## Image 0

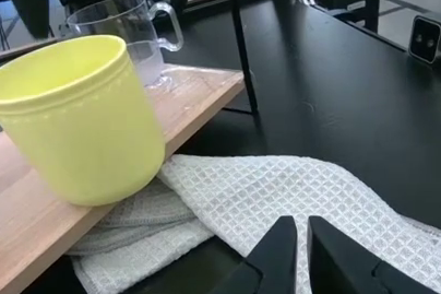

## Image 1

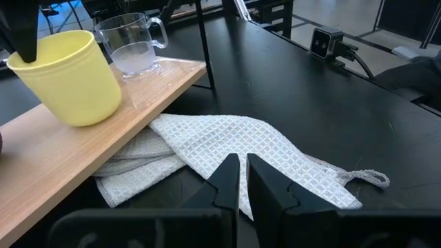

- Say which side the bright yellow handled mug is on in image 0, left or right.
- Left.
